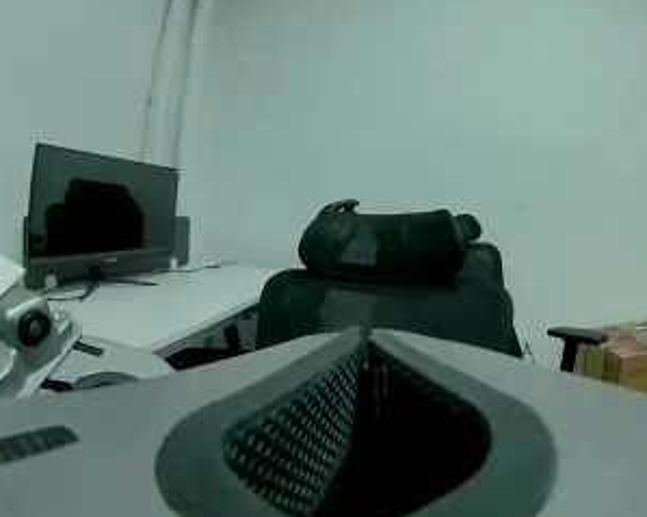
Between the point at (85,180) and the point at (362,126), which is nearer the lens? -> The point at (85,180) sits closer.
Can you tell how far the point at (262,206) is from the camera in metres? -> It's about 1.84 m away.
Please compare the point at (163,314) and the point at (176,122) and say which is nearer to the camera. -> Pretty sure it's the point at (163,314).
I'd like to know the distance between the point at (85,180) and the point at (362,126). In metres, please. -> Just about 1.31 m.
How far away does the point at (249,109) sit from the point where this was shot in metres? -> Around 1.79 m.
